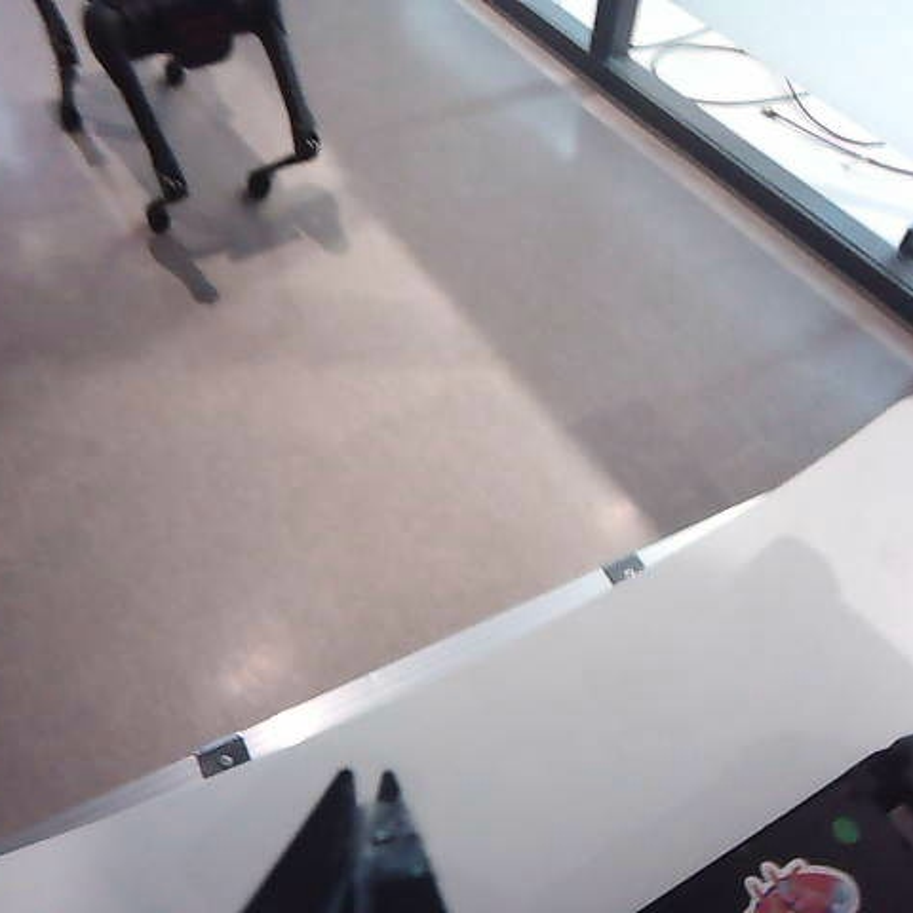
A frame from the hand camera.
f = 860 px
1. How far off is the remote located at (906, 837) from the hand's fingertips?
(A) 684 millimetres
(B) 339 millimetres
B
